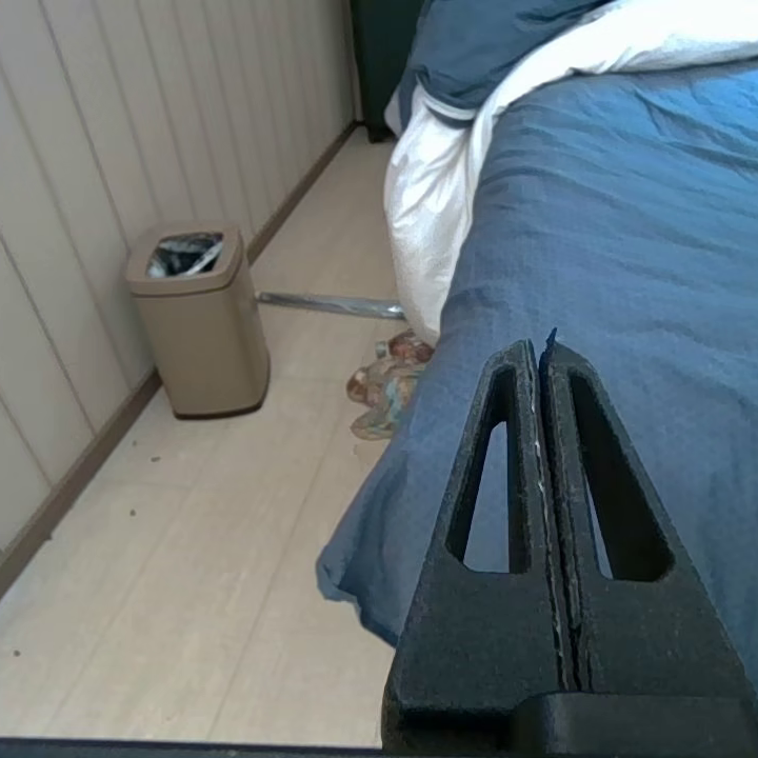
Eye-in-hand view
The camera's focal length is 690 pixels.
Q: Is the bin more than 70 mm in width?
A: yep
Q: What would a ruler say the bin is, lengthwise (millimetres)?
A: 297
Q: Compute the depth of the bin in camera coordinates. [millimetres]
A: 951
